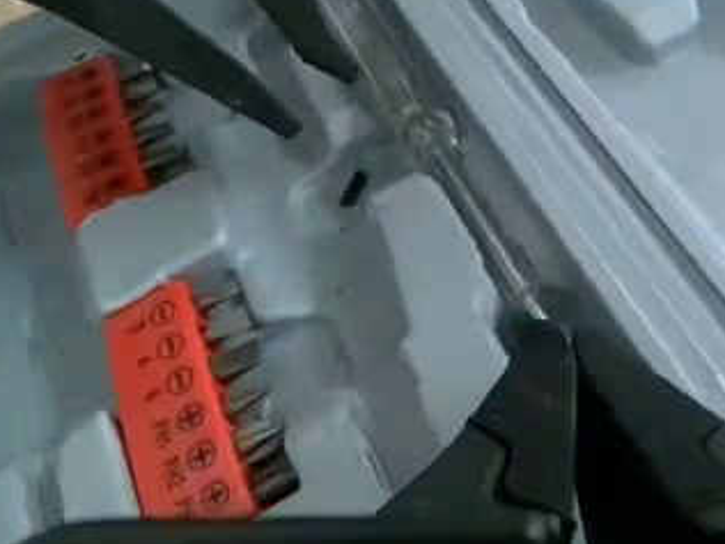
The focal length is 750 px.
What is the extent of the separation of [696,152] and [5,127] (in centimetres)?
16.5

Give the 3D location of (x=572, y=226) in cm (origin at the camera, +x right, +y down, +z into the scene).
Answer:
(3.6, -0.8, 12.5)

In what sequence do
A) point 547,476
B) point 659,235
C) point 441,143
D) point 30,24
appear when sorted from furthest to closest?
point 30,24
point 441,143
point 659,235
point 547,476

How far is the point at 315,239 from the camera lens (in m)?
0.15

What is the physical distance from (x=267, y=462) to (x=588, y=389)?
0.07 metres

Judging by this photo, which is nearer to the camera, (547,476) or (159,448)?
(547,476)

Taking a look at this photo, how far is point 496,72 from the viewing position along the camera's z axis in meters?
0.15

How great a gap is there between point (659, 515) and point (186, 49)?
113mm

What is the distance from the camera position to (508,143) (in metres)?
0.14

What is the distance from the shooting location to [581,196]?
12.7cm

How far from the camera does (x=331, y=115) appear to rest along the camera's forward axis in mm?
163

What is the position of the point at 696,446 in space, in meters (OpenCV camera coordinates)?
(0.031, 0.016, 0.066)

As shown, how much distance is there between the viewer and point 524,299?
130mm

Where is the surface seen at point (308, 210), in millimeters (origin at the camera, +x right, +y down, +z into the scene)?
(-10, -13, 159)

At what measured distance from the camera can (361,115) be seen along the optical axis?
16.1 cm

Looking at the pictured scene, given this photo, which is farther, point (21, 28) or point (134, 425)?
point (21, 28)

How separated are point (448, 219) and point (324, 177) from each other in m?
0.03

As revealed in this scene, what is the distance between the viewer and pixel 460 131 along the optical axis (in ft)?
0.48

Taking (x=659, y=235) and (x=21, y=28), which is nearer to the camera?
(x=659, y=235)

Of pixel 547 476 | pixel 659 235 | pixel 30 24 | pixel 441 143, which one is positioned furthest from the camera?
pixel 30 24

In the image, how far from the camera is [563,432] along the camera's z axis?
2.77 inches

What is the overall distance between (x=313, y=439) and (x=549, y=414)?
62 millimetres

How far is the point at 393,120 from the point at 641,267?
0.06 m
